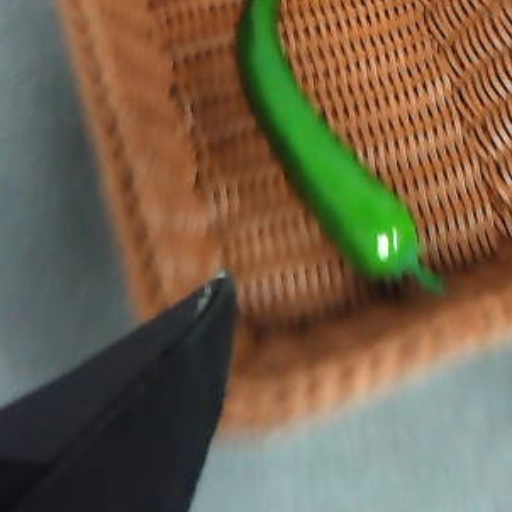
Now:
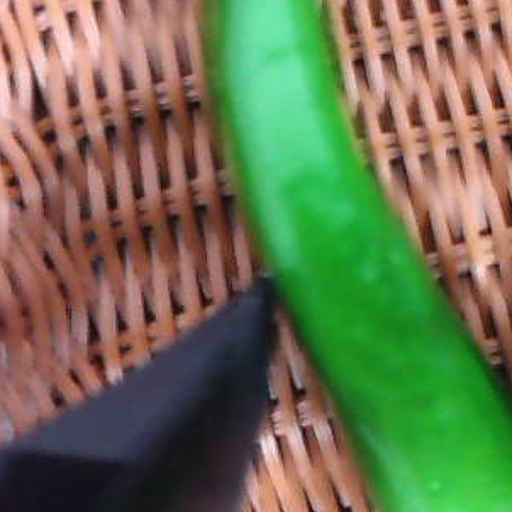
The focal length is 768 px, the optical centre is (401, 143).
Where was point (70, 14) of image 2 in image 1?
[164, 60]
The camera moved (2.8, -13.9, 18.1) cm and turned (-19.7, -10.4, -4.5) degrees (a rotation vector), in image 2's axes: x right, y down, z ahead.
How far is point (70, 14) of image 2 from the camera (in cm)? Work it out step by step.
Same point in image 1: (164, 60)
Lens distortion: small
With the camera's turn undone = (164, 60) rotated by (19.7, 10.4, 4.5) degrees = (313, -235)
Parallax in y = -235 − 14 = -249 px
Pixels from centre = -235 − 143 = -378 px
Depth = (focal length × move down − pixels from centre × move ahead) / parallax = (768 × (-13.9) − (-378) × 18.1) / (-249) = (-10675.2 − (-6841.8)) / (-249) = -3833.4 / (-249) = 15.4 cm
